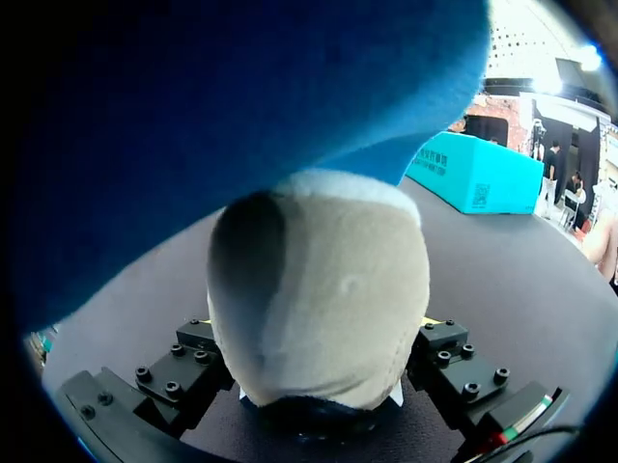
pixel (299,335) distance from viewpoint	47 millimetres.
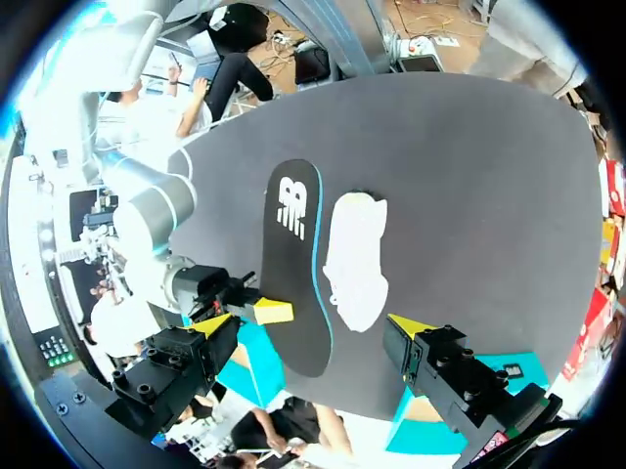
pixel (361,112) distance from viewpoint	381 millimetres.
